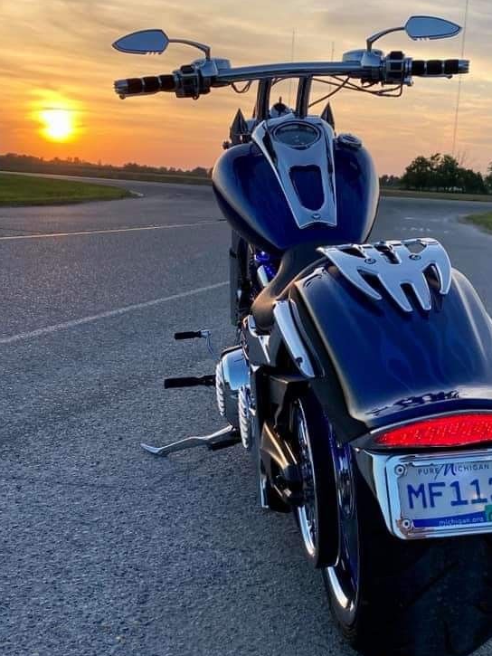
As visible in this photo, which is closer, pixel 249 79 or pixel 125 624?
pixel 125 624

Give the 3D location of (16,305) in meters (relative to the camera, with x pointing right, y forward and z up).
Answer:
(-1.93, 7.06, 0.19)

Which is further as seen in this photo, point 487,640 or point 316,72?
point 316,72

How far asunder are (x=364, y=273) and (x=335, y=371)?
33 centimetres

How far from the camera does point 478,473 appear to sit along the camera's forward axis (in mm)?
1969

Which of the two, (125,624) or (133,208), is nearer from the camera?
(125,624)

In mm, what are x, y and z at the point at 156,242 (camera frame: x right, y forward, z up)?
(-1395, 12960, 1321)

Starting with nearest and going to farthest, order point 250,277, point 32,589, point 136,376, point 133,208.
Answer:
point 32,589, point 250,277, point 136,376, point 133,208

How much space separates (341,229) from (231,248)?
101 centimetres

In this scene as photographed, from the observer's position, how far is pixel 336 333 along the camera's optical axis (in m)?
2.19

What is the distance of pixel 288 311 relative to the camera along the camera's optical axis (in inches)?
96.7

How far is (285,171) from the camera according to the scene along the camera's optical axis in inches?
123

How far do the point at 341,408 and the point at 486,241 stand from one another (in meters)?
17.5

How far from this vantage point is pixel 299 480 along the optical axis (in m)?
2.44

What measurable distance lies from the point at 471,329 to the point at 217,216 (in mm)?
18394

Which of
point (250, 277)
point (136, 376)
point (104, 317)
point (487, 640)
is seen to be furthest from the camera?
point (104, 317)

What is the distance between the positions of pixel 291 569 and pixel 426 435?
1.10m

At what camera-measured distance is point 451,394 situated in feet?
6.45

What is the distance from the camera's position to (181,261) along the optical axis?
428 inches

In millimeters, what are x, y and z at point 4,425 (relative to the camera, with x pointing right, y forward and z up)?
(-1173, 4094, -475)

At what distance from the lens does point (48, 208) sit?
19.6 m

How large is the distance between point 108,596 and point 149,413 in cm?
186

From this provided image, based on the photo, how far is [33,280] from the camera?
834cm
